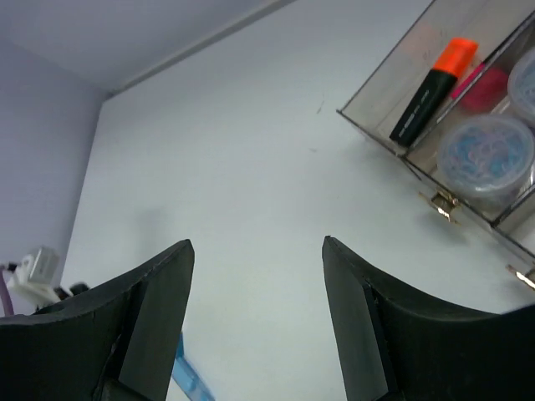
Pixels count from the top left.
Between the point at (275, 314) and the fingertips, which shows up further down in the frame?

the point at (275, 314)

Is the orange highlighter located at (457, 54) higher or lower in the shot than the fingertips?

higher

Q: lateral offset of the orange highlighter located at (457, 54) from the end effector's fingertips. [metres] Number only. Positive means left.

-0.176

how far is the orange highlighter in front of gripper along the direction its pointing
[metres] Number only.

0.209

